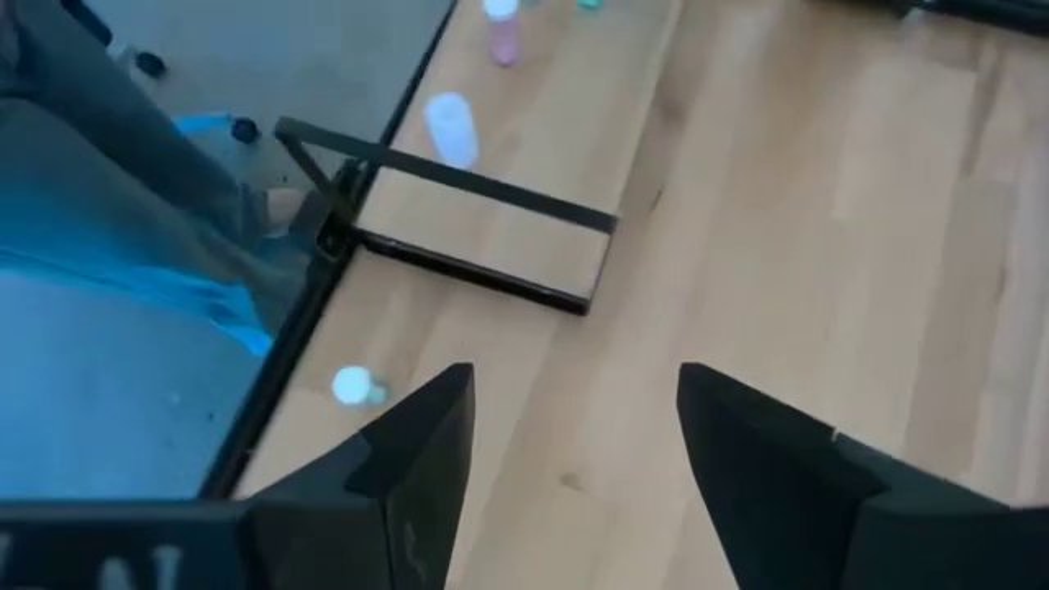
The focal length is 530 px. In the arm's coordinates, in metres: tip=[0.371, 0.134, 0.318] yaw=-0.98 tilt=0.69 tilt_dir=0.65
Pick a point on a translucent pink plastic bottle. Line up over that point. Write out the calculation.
Translucent pink plastic bottle: at (504, 27)
Spot straight below the gripper: (558, 445)
Error right in the picture ≈ -0.039 m
Error up in the picture ≈ 0.321 m
Picture right, in the arm's axes = (cos(yaw), sin(yaw)) = (cos(-0.98), sin(-0.98)) = (0.557, -0.830)
Picture up, in the arm's axes = (-sin(yaw), cos(yaw)) = (0.830, 0.557)
Move = error right · picture right + error up · picture up = -0.039 · (0.557, -0.830) + 0.321 · (0.830, 0.557) = (0.245, 0.211) m
New position = tip + move = (0.371, 0.134) + (0.245, 0.211) = (0.616, 0.345) m
Length of the move = √(0.245² + 0.211²) = 0.323 m
Already lined up (within 0.02 m)? 0.323 ≥ 0.02, so no
